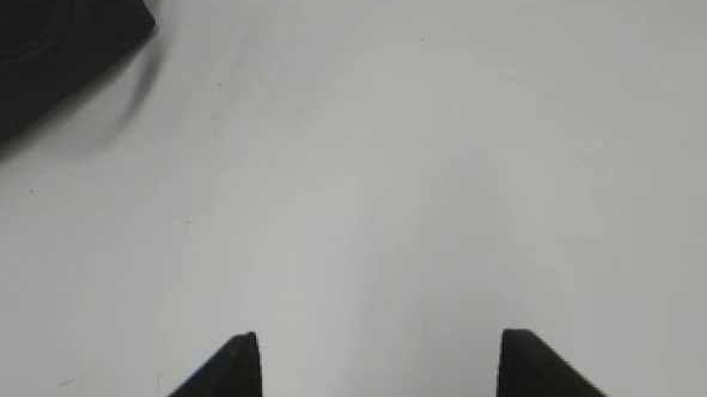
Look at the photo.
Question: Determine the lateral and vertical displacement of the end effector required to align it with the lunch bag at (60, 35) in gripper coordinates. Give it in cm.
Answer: left: 19.4 cm, then up: 4.3 cm

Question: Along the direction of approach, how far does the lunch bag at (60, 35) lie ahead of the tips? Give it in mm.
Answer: 299 mm

